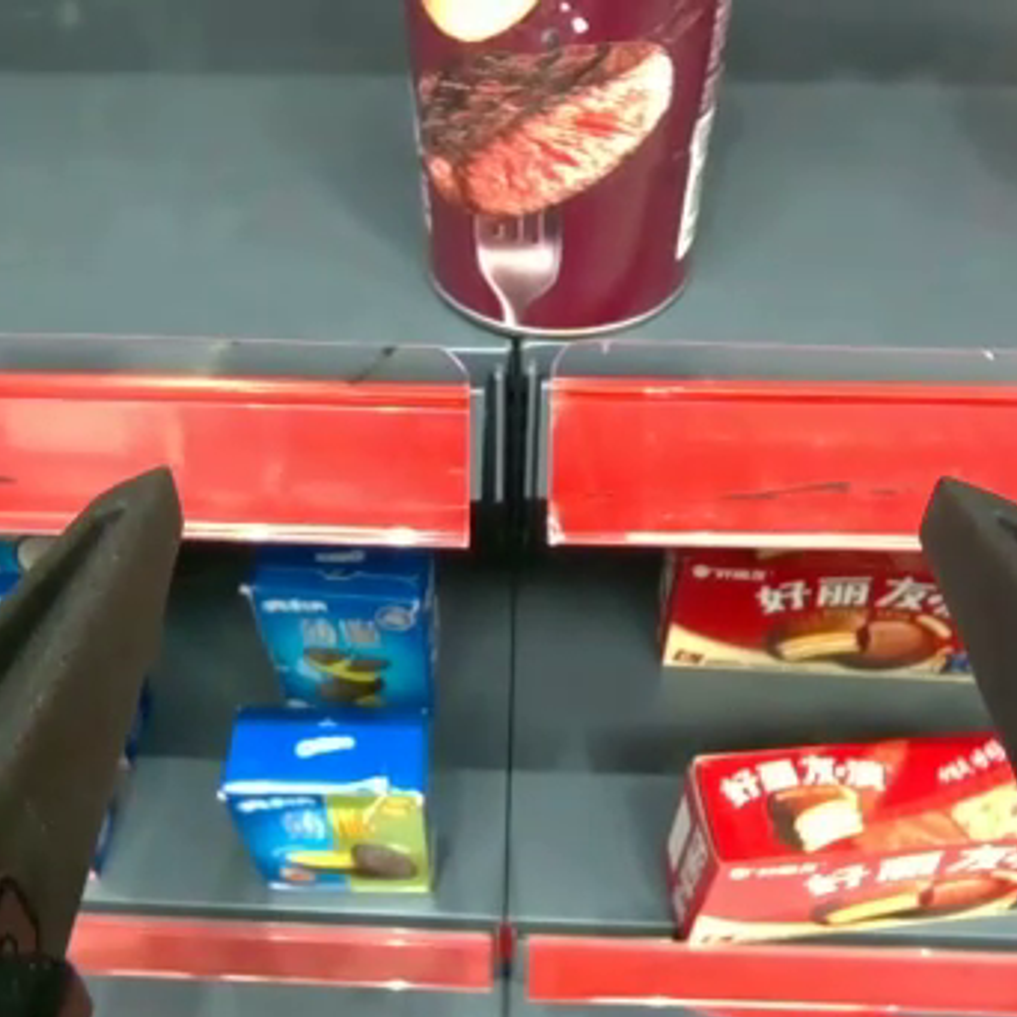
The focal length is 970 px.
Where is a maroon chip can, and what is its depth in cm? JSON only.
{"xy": [563, 84], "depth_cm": 18.7}
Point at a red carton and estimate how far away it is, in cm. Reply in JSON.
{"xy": [846, 837], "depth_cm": 45.4}
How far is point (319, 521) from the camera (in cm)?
24.1
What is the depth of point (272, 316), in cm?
23.6
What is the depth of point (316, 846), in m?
0.498
